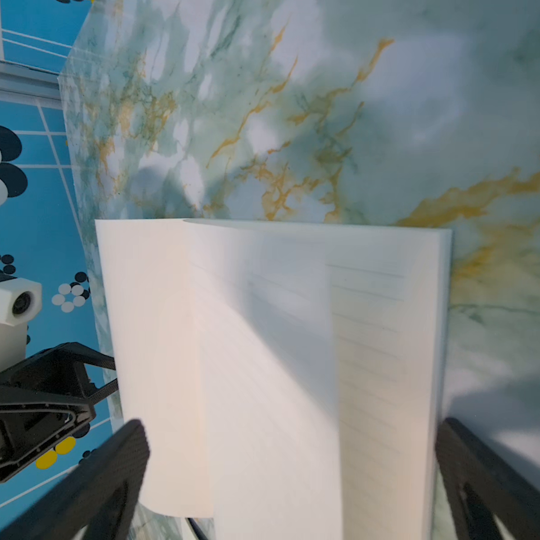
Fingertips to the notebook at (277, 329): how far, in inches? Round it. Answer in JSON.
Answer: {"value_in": 2}
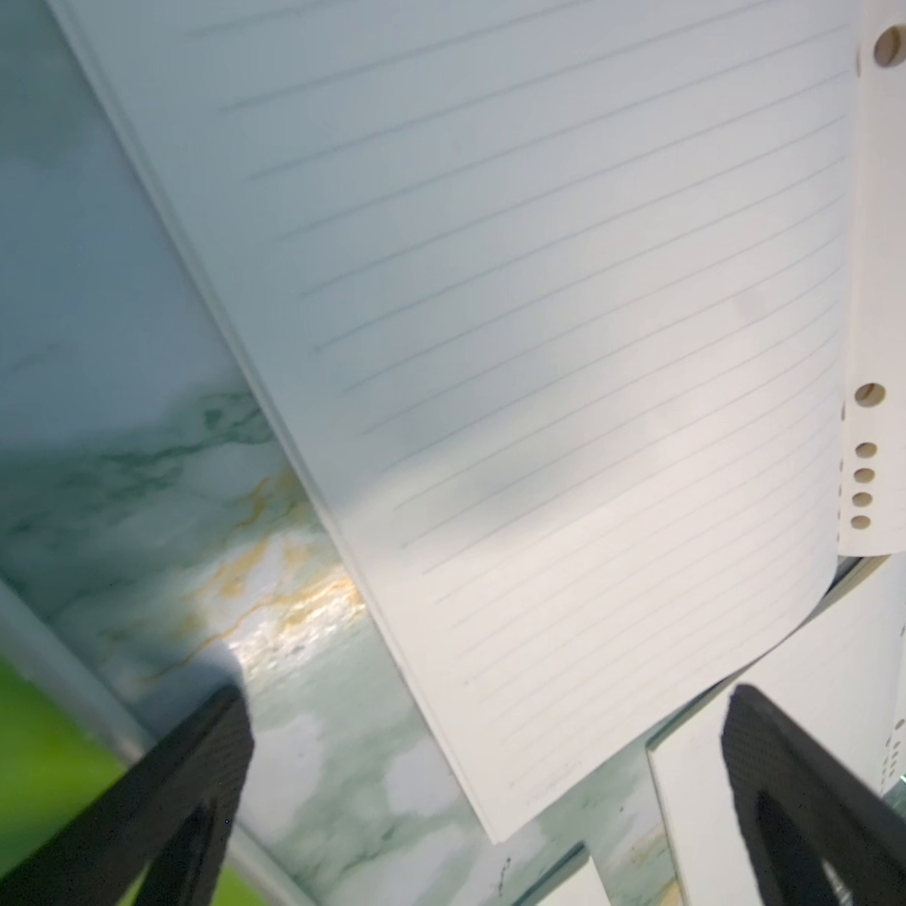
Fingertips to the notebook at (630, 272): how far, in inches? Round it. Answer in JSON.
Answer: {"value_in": 3}
